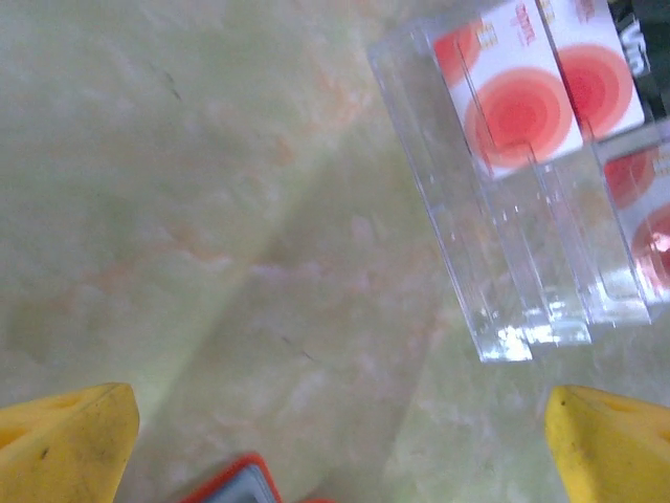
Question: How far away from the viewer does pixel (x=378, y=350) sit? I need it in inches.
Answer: 8.1 in

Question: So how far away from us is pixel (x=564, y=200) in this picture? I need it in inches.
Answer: 9.3 in

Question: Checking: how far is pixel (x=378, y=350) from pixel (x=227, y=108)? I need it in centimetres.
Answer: 13.5 cm

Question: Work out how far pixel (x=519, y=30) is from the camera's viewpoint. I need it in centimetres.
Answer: 21.8 cm

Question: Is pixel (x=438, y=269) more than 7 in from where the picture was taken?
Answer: yep

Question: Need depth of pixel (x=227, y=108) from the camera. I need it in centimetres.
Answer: 18.1 cm

